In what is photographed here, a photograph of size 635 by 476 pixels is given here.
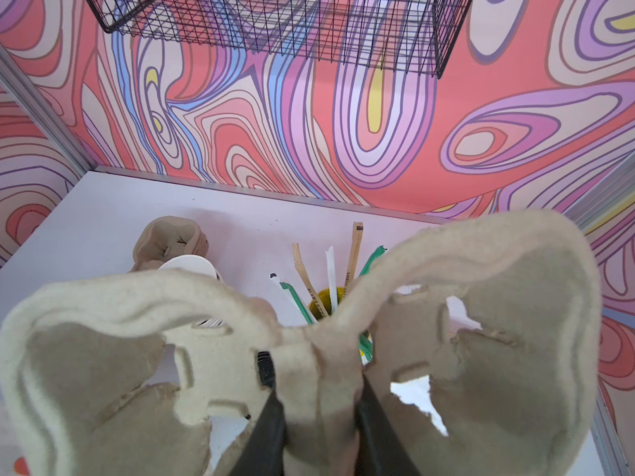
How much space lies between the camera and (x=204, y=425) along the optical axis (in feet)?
0.40

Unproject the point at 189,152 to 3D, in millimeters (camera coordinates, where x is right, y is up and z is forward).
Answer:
(-315, 197, 659)

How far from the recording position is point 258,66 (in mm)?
483

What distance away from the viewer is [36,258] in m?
0.57

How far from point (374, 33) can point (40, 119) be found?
75.8cm

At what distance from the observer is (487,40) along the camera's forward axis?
393 millimetres

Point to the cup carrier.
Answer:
(508, 338)

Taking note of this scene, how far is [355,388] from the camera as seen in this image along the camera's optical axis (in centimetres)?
7.6

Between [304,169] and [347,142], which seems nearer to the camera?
[347,142]

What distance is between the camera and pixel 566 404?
9.1 centimetres

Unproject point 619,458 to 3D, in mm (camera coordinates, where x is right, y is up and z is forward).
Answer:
(480, -326, 420)

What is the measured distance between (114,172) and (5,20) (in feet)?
1.04

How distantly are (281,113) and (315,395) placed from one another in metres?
0.55

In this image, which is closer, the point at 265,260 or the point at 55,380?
the point at 55,380

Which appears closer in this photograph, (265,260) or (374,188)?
(265,260)

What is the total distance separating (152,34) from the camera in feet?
1.53

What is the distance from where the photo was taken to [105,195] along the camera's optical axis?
0.67m

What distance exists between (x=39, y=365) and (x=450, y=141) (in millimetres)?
596
